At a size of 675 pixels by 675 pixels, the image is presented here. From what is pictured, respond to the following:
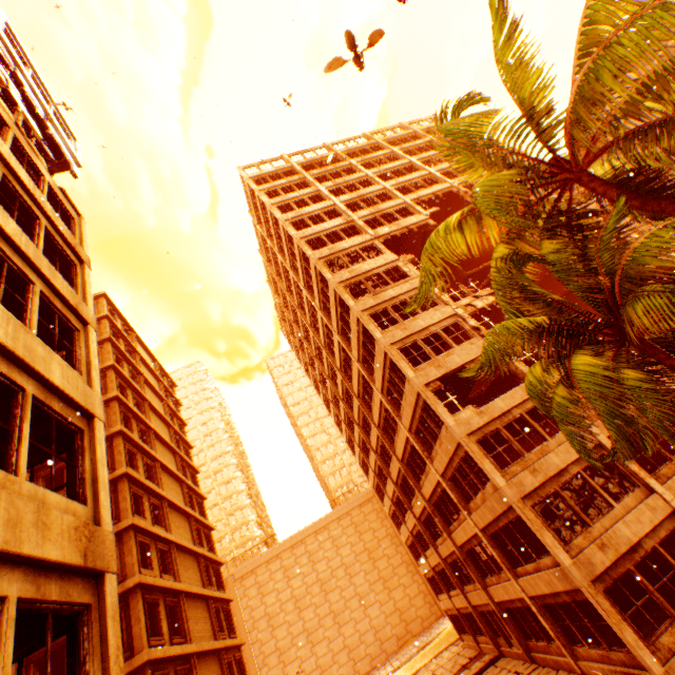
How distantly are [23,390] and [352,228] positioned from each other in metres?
25.1

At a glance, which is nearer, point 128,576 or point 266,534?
point 128,576

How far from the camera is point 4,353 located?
207 inches

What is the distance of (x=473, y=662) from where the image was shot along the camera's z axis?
23828mm

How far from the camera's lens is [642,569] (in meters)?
17.6

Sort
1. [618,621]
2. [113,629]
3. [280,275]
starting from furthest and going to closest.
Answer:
[280,275], [618,621], [113,629]

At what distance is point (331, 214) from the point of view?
91.3 ft

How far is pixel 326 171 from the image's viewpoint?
3269 cm

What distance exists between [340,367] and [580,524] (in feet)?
60.5

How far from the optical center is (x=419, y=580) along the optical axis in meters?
48.0

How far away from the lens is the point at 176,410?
36.5 metres

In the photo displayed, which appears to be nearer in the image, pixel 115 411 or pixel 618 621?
pixel 618 621

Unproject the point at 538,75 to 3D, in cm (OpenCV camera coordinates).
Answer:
(375, -489, 629)

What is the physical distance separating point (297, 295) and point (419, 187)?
50.9ft

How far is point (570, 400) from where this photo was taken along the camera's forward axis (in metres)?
5.61

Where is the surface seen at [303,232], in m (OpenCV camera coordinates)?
(-2.64, -8.07, 25.95)

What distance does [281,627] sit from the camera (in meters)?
45.5

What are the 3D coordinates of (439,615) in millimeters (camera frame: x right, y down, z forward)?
(13693, 37389, 45406)

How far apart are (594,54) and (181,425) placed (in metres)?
41.0

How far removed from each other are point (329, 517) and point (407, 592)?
14.6 metres

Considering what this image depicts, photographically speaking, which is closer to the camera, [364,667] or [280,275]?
[280,275]

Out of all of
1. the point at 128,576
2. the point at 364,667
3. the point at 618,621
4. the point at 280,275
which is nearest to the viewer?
the point at 618,621

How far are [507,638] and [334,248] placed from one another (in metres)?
28.1
